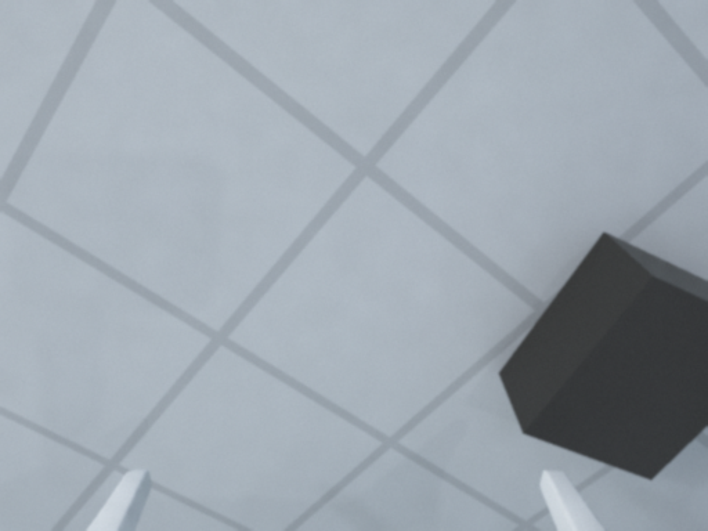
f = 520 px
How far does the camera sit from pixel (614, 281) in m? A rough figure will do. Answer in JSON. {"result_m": 0.11}
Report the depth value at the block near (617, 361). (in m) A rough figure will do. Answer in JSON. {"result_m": 0.11}
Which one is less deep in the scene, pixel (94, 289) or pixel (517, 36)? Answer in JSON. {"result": "pixel (517, 36)"}
